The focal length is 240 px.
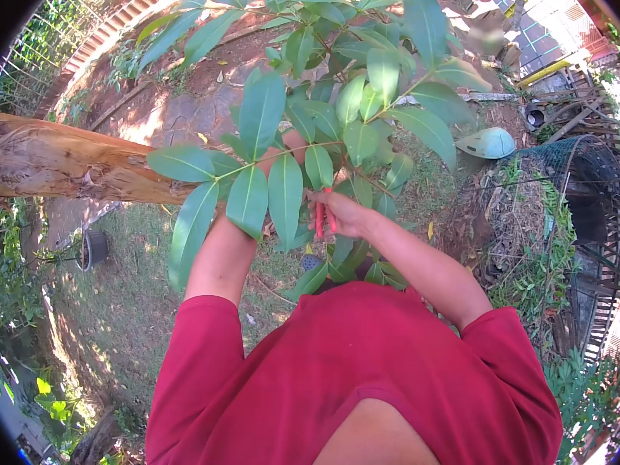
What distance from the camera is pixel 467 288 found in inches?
12.10

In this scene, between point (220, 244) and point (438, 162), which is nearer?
point (220, 244)

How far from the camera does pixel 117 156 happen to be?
379mm

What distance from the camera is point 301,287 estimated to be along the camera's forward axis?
714 mm

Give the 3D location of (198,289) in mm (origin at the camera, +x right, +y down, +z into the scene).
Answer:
(-139, 69, 268)

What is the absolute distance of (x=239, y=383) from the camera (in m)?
0.211

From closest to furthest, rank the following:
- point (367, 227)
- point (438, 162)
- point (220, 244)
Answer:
point (220, 244), point (367, 227), point (438, 162)

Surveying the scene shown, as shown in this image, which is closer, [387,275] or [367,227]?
[367,227]

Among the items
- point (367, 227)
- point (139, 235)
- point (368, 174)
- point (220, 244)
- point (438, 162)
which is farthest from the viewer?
point (139, 235)

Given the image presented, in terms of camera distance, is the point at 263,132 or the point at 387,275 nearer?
the point at 263,132

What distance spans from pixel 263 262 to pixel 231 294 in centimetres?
123.2

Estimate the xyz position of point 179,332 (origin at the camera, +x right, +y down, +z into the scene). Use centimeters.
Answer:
(-14.6, 10.8, 21.8)

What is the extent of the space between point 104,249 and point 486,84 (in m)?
2.614

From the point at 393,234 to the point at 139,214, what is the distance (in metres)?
1.931

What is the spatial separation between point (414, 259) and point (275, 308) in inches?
53.00

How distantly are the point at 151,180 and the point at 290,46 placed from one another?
1.509 ft

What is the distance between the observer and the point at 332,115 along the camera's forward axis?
40.2cm

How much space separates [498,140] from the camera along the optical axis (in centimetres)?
102.6

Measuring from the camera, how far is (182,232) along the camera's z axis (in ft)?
1.053

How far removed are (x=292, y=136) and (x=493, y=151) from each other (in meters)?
1.332

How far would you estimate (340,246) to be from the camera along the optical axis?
1.691 feet

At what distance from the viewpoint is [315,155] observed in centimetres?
35.4

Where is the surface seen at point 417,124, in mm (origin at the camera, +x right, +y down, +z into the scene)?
(136, -139, 260)
